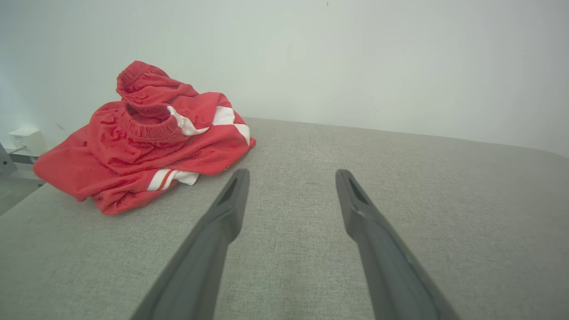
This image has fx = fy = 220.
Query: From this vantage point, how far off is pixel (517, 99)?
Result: Pixel (517, 99) sits about 60.6 centimetres away.
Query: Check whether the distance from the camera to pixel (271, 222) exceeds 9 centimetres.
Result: Yes.
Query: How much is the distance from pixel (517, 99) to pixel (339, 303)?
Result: It's about 84.0 centimetres.
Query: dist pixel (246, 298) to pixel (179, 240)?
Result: roughly 8.7 centimetres
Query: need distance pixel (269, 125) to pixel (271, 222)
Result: Around 26.5 centimetres.
